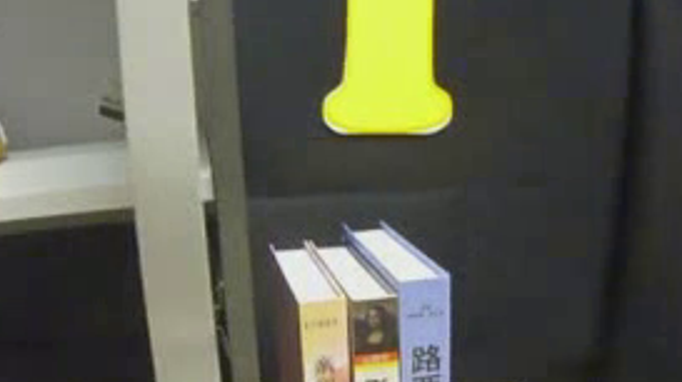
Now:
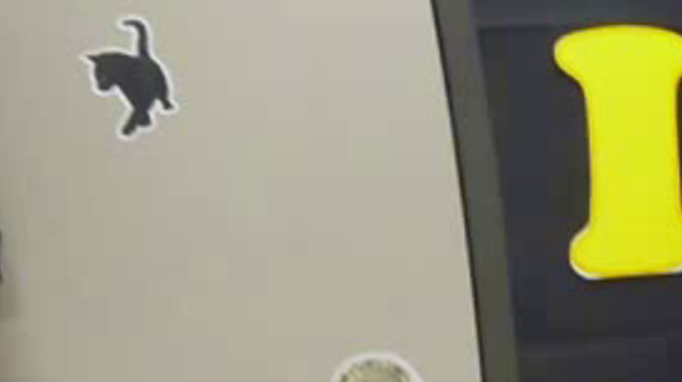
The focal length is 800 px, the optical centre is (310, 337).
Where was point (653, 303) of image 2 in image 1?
[404, 164]
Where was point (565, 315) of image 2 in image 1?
[316, 167]
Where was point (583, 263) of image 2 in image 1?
[335, 118]
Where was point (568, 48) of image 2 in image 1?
out of view
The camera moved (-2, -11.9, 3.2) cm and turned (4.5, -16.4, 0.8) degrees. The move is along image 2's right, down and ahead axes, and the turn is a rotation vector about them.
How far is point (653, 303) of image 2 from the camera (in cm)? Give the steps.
Same point in image 1: (404, 164)
Lens distortion: too large to triangulate
Estimated depth ≈ 78.1 cm
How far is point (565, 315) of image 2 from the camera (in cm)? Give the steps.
Same point in image 1: (316, 167)
Lens distortion: too large to triangulate
Estimated depth ≈ 78.2 cm
